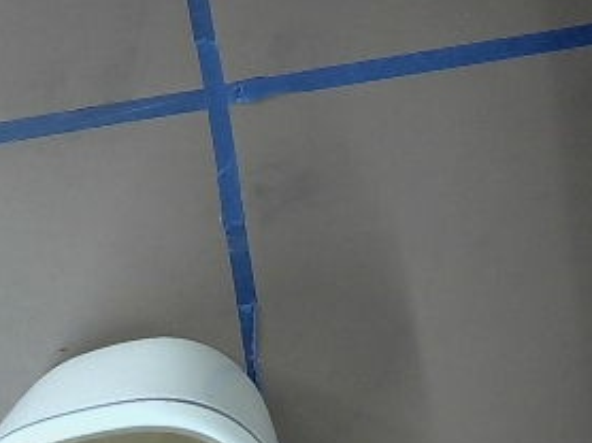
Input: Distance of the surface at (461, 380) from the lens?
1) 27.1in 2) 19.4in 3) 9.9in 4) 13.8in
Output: 2) 19.4in
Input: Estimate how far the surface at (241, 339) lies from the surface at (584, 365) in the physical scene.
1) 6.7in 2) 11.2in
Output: 1) 6.7in
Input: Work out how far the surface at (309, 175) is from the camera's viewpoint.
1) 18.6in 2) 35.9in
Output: 1) 18.6in
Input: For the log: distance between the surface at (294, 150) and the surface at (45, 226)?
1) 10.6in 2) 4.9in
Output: 2) 4.9in
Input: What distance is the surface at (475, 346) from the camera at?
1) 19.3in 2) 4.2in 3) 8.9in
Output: 1) 19.3in
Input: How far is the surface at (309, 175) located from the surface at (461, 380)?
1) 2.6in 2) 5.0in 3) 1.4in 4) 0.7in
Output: 2) 5.0in
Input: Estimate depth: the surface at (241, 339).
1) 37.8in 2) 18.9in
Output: 2) 18.9in
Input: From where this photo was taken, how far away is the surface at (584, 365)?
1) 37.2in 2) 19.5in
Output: 2) 19.5in
